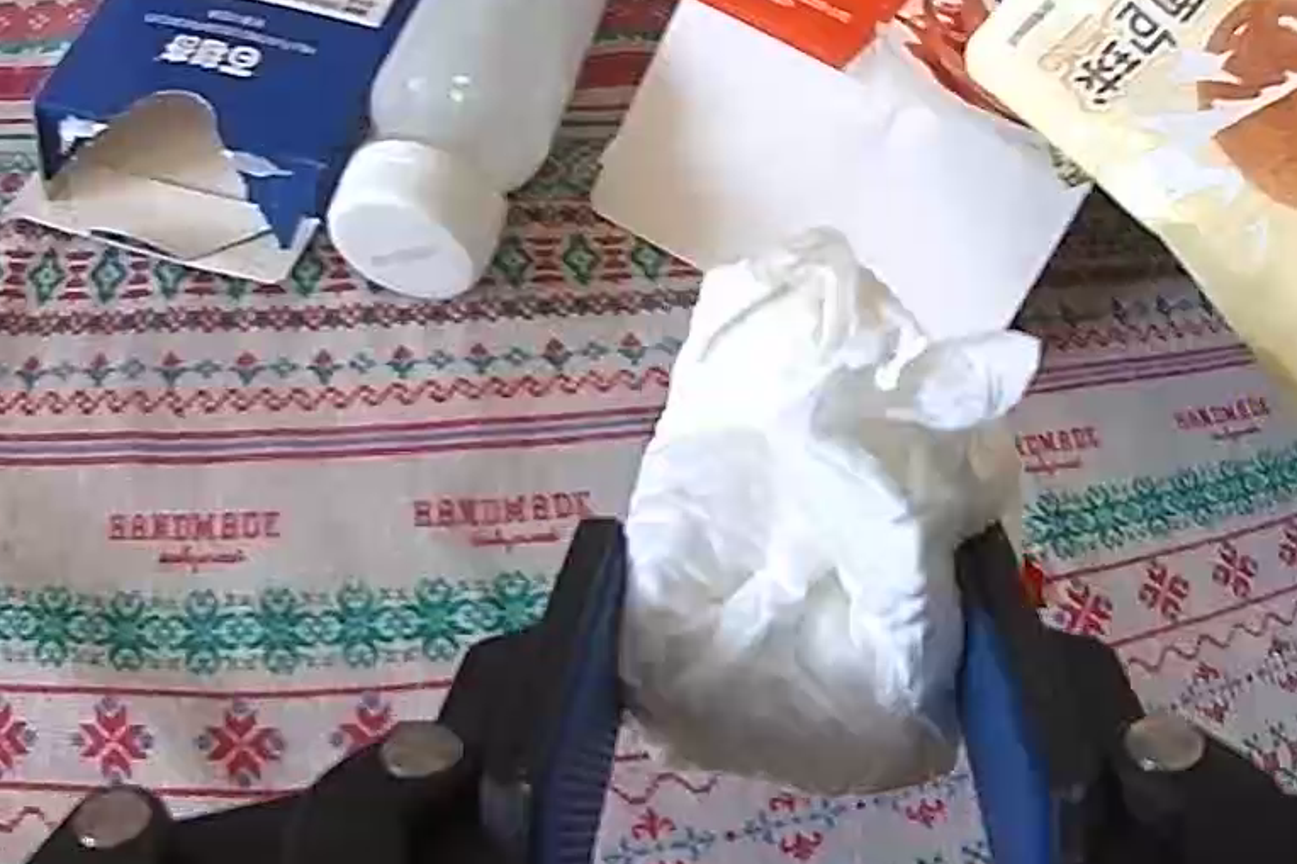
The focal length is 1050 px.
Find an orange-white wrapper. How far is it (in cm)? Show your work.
Location: (849, 39)
Edges: (672, 18), (1072, 218)
Apparent size = sqrt((1072 - 672)**2 + (218 - 18)**2) = 447 px
True size ~ 11.9 cm
Distance from the camera = focal length * true size / apparent size = 1050 * 11.9 / 447 = 28.0 cm
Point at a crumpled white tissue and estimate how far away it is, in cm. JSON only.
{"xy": [817, 513], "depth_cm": 10.5}
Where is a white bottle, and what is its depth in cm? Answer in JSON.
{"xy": [493, 72], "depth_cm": 24.1}
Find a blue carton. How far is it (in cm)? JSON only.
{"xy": [274, 2], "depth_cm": 24.7}
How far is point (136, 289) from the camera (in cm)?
21.8
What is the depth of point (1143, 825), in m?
0.068
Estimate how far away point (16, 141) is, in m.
0.226
